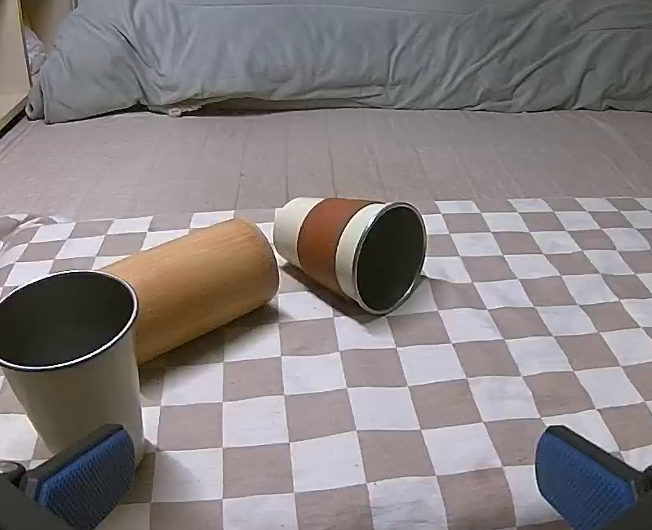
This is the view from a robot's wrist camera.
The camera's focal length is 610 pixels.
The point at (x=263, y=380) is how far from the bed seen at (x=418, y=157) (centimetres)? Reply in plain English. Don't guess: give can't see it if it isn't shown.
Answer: Roughly 60.7 cm in a straight line.
